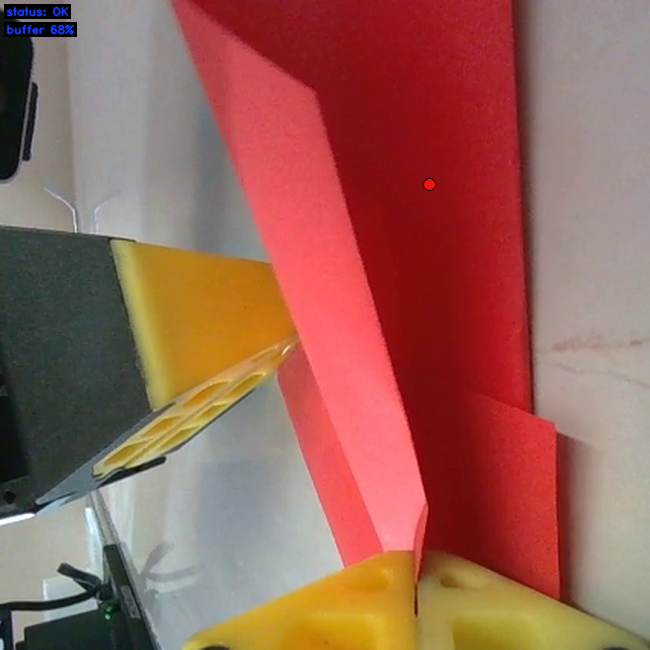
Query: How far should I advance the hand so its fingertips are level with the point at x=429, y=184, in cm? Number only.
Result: 2.2
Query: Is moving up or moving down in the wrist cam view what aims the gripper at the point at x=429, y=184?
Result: up
